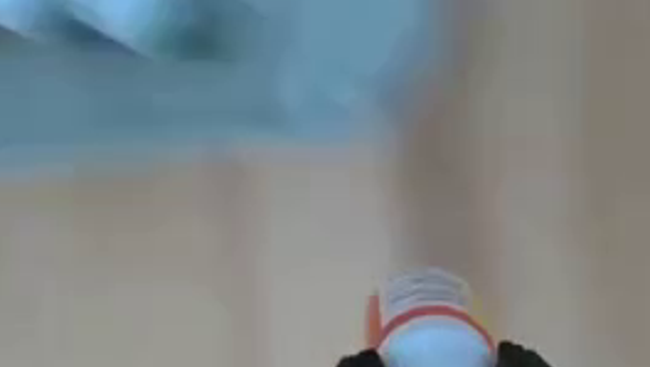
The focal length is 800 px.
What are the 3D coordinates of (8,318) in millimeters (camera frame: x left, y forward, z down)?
(94, 239, 41)

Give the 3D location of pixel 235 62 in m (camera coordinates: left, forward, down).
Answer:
(0.023, 0.212, -0.031)

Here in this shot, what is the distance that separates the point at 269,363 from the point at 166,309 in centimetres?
3.3

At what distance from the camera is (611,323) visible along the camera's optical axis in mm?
194

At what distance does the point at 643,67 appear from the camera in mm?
186

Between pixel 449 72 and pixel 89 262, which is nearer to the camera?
pixel 449 72

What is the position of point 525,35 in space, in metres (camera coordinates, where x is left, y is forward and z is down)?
(-0.048, 0.192, -0.035)

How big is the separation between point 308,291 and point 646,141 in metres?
0.093

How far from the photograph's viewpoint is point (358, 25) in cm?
20.3

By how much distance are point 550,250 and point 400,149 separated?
45 millimetres

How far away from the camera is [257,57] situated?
0.210 m

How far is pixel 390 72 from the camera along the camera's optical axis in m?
0.202

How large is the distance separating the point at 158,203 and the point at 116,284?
0.090ft

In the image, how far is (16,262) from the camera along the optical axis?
236mm

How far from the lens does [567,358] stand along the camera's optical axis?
0.198 meters

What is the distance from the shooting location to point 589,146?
19.1 centimetres

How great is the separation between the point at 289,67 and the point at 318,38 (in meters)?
0.011

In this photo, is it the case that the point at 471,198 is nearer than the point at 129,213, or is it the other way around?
the point at 471,198

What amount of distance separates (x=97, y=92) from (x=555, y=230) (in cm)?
12.8

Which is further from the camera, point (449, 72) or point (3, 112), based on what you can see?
point (3, 112)

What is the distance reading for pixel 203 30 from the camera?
213 mm
